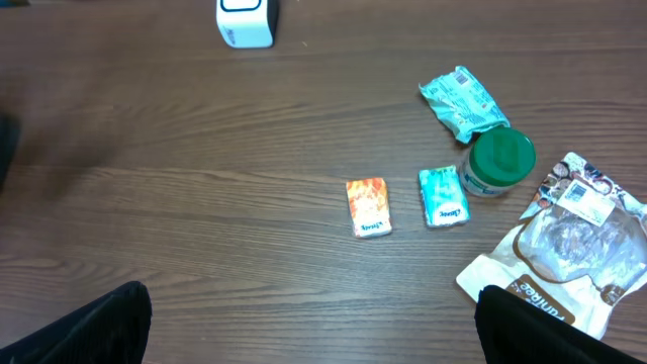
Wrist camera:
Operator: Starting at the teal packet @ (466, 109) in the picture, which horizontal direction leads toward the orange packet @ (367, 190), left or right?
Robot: left
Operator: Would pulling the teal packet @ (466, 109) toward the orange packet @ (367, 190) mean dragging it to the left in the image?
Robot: yes
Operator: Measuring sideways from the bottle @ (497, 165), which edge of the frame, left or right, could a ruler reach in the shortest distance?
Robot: right
